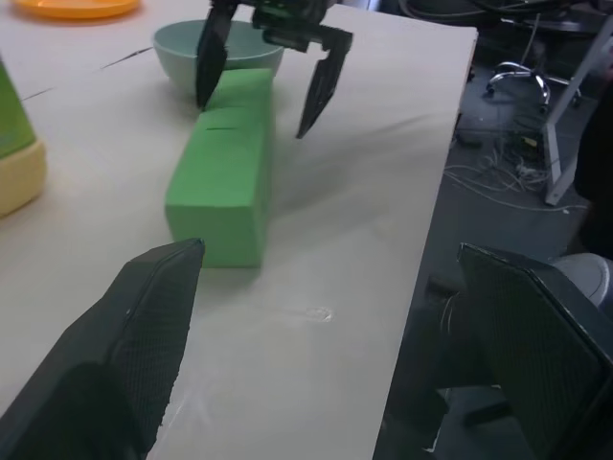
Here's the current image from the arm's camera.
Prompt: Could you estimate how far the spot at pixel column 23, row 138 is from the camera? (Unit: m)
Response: 0.226m

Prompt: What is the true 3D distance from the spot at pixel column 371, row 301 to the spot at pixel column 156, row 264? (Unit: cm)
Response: 17.5cm

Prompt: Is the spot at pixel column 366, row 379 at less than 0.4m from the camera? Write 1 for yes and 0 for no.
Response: 1

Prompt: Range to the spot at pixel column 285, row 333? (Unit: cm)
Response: 20.9cm

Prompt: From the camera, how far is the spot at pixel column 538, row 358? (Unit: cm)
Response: 6.7cm

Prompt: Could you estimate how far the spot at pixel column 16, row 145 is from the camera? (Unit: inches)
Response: 8.9in

